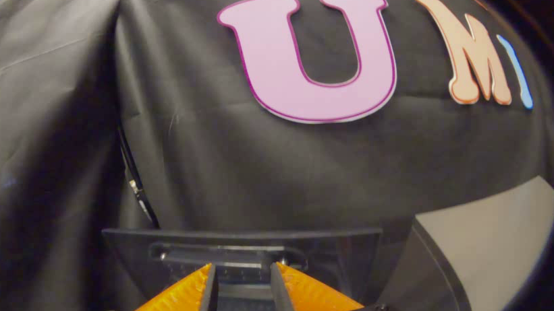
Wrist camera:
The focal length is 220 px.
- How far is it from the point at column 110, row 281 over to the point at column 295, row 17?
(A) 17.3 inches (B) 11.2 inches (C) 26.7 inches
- (C) 26.7 inches
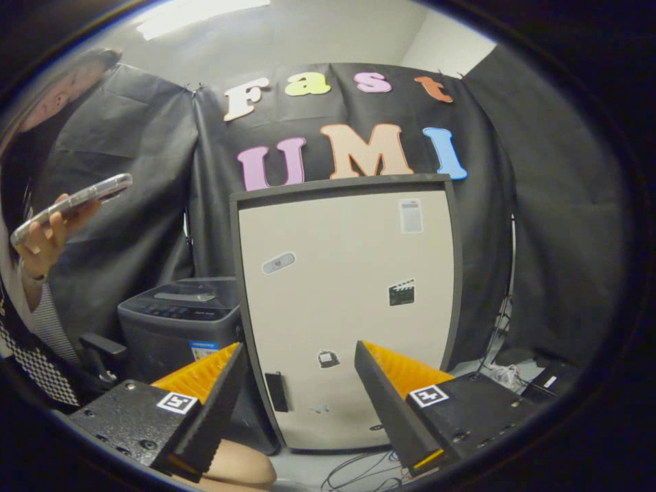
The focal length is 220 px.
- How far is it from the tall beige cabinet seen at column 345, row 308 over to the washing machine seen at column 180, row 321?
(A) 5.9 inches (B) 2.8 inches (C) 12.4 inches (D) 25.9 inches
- (C) 12.4 inches
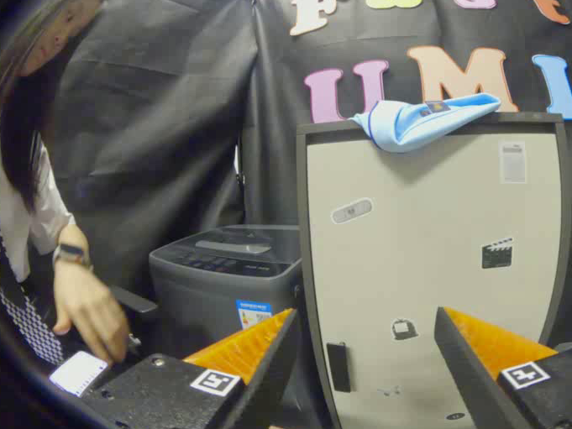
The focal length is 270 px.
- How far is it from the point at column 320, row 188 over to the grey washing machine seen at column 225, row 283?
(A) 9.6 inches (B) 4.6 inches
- (A) 9.6 inches
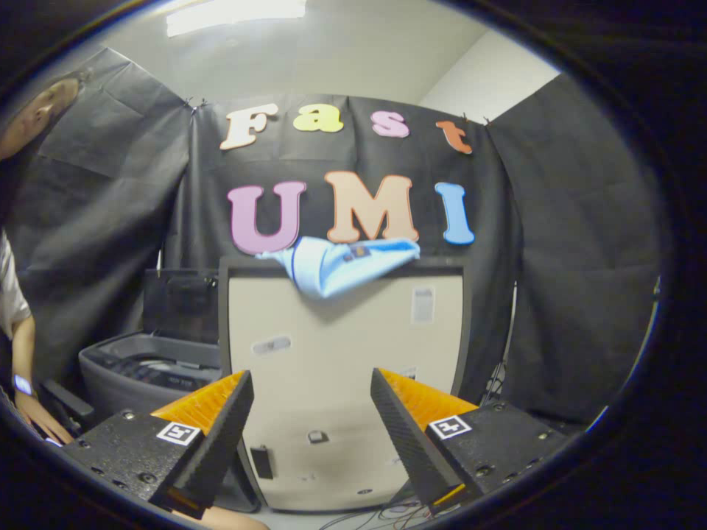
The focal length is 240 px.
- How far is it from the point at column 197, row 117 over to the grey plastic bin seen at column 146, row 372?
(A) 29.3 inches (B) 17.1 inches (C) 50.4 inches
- (C) 50.4 inches
